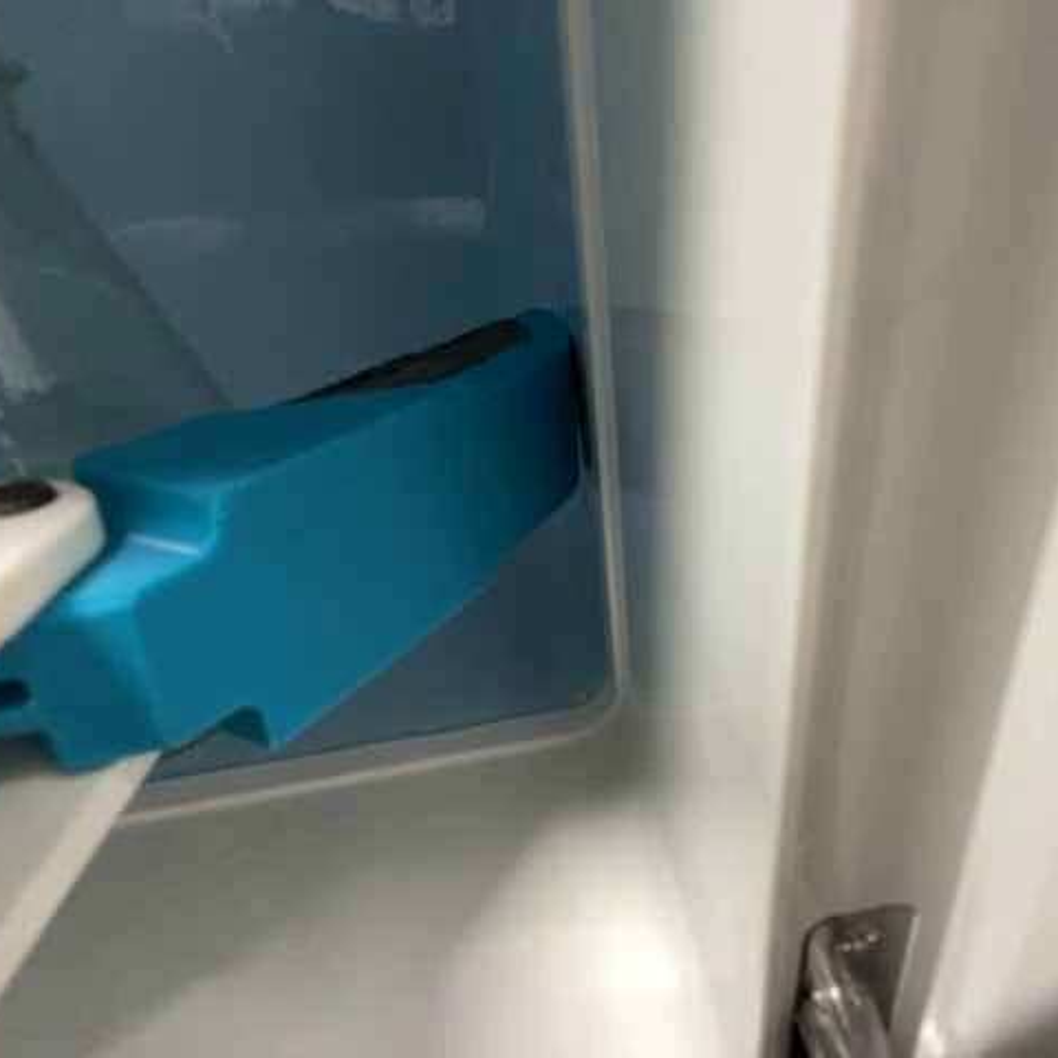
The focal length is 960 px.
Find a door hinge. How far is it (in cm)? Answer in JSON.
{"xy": [851, 979], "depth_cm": 10.1}
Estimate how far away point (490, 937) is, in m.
0.15
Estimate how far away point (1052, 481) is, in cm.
6.1
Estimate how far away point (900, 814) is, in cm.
8.6
